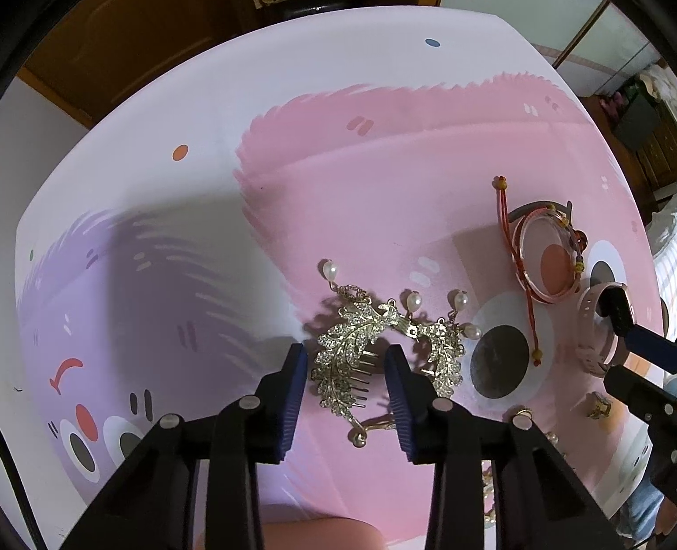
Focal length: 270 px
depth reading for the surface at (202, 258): 0.136 m.
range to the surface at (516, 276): 0.130 m.
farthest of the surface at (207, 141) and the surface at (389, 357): The surface at (207, 141).
